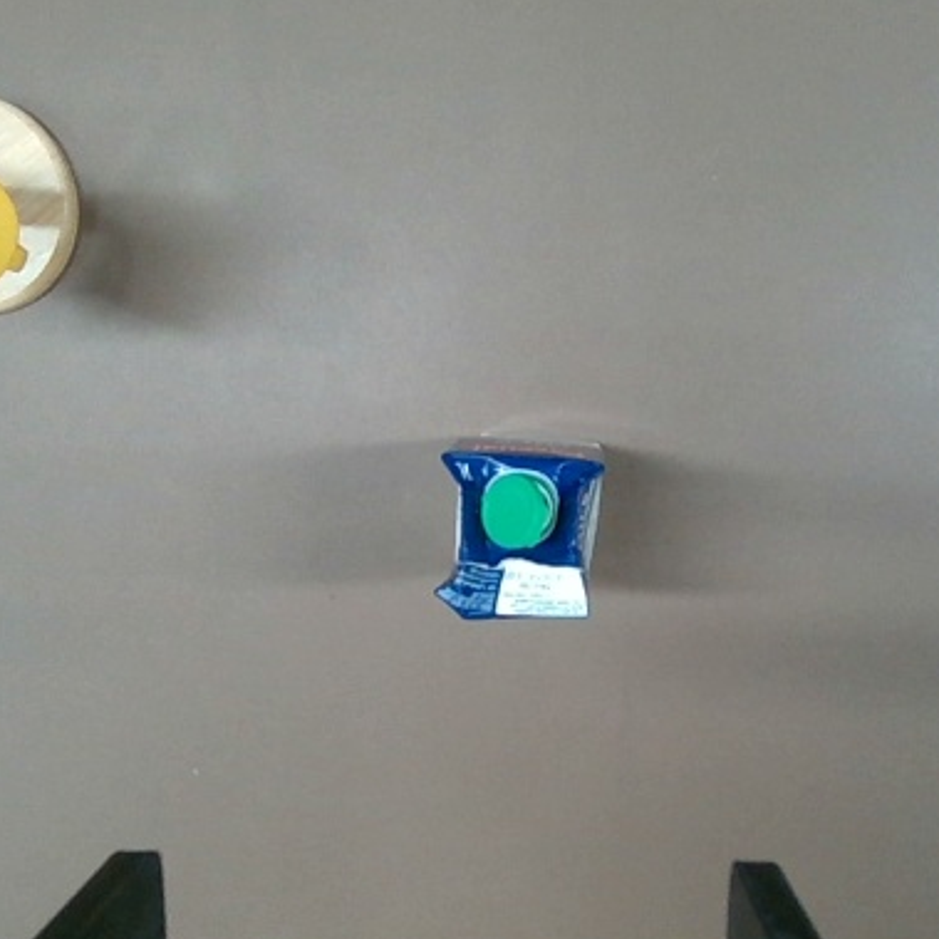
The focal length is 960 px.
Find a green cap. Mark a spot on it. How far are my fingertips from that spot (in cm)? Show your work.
Where the fingertips would meet: pixel (447, 913), depth ≈ 16.4 cm
Green cap: pixel (519, 504), depth ≈ 39.9 cm
Ahead = object depth - fingertip depth = 39.9 - 16.4 = 23.5 cm
Right of the fingertips ≈ 1.5 cm
Down from the fingertips ≈ -8.2 cm
Straight-line distance = sqrt(ahead^2 + right^2 + down^2) = sqrt(23.5^2 + 1.5^2 + (-8.2)^2) = 24.9 cm
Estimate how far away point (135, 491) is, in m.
0.620
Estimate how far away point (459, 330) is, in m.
0.592
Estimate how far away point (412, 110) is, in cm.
57.3
